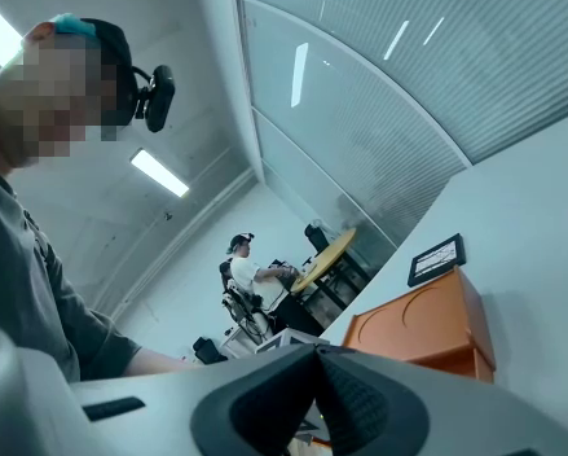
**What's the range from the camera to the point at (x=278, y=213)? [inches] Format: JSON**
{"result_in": 163.1}

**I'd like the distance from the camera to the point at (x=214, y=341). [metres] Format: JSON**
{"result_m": 3.635}

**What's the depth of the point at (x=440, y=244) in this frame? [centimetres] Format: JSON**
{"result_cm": 41.4}

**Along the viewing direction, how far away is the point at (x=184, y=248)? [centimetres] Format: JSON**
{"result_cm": 404.8}

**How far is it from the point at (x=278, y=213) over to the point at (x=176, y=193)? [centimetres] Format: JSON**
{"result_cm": 201.4}

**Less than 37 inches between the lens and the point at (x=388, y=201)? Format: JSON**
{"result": false}

